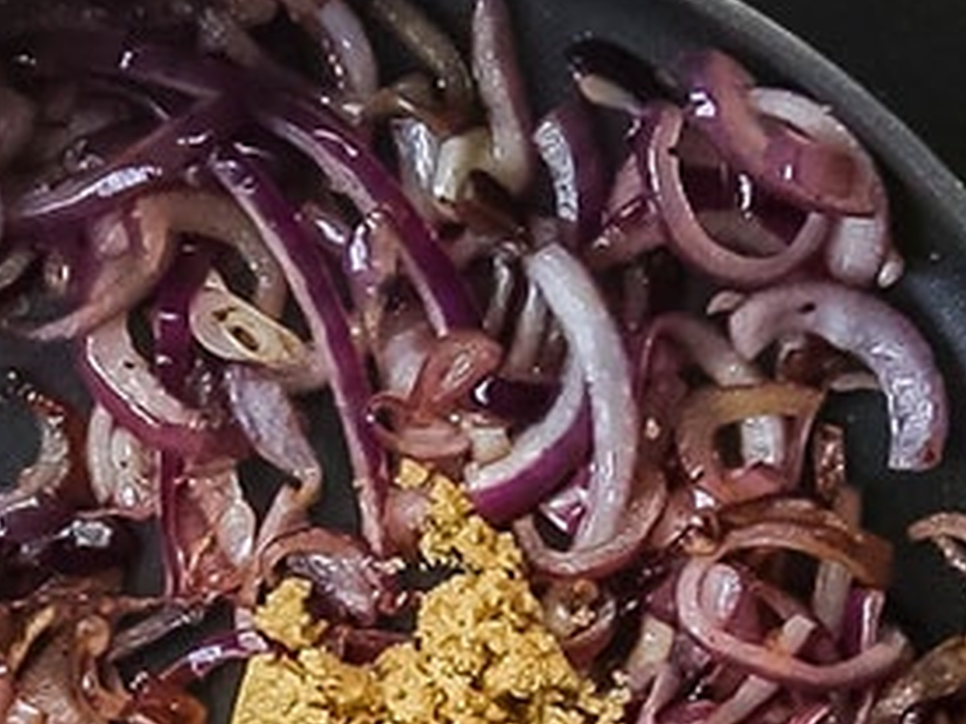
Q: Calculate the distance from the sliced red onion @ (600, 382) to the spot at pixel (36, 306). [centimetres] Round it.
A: 10
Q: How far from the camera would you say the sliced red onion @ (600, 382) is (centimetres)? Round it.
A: 75
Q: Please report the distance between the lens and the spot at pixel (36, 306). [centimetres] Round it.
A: 77
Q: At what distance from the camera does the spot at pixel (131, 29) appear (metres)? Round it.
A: 0.75
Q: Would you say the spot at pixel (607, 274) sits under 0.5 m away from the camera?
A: No
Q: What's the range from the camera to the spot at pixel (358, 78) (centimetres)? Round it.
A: 75
